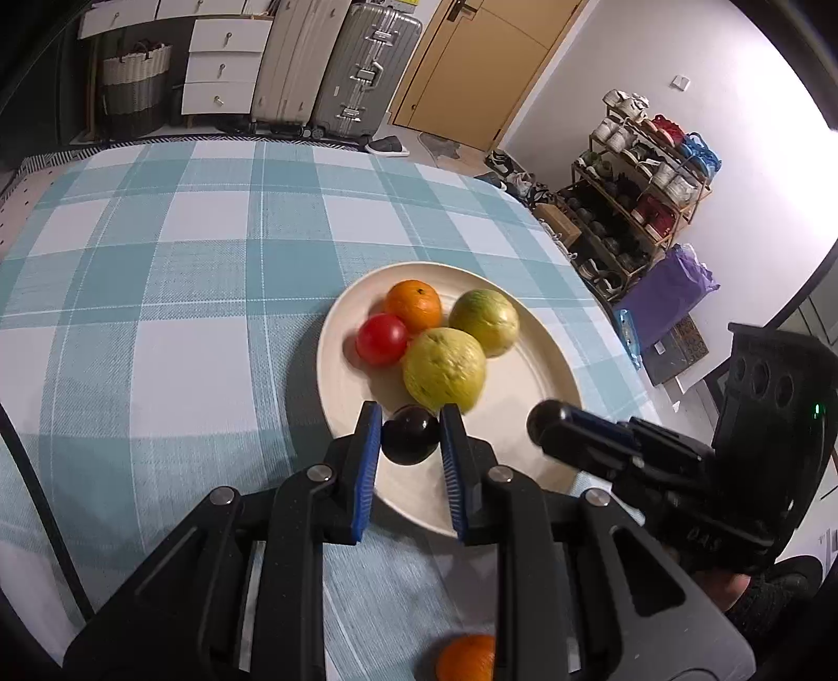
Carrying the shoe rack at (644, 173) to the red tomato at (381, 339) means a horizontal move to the left in the frame.
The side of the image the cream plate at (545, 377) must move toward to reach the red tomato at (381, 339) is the left.
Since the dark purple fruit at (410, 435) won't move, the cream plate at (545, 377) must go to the left in the image to meet it.
